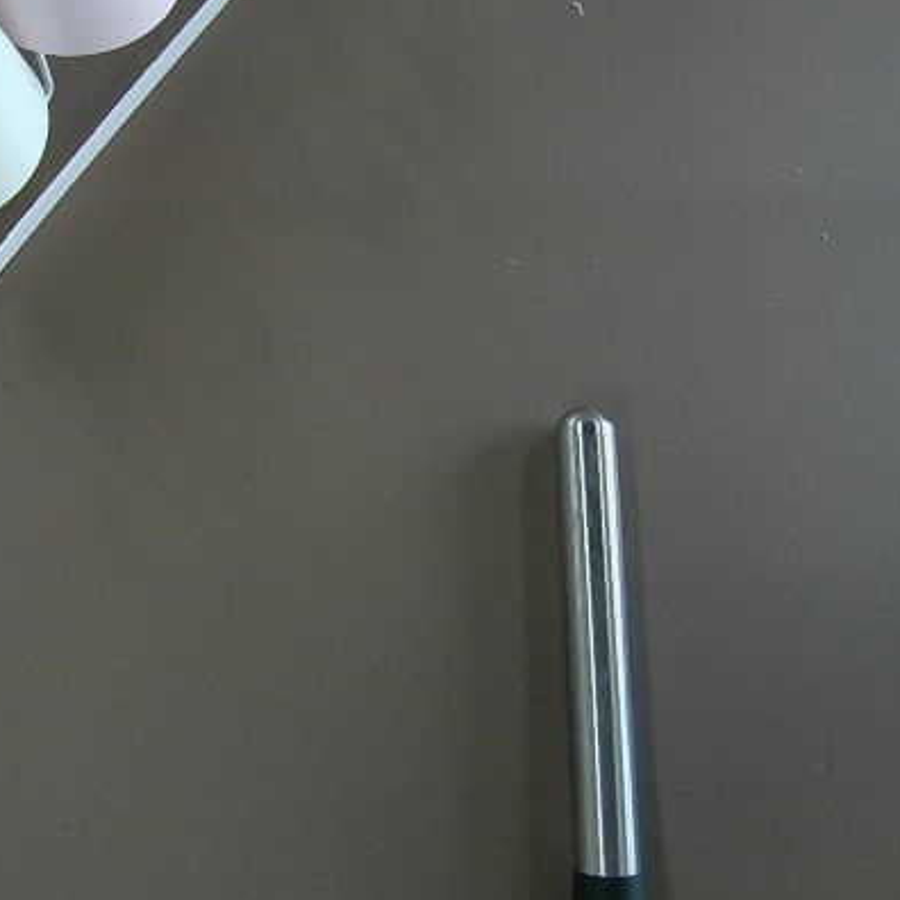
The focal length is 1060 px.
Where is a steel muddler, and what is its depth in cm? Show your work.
Location: (594, 657)
Opposite edges: (570, 661), (631, 659)
Size in pixels = √((631 - 570)² + (661 - 659)²) = 61 px
Actual size ≈ 2.3 cm
Depth = focal length · actual size / size in pixels = 1060 · 2.3 / 61 = 40.0 cm
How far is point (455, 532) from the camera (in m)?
0.426
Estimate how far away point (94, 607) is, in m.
0.410
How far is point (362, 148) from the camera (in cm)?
45.5
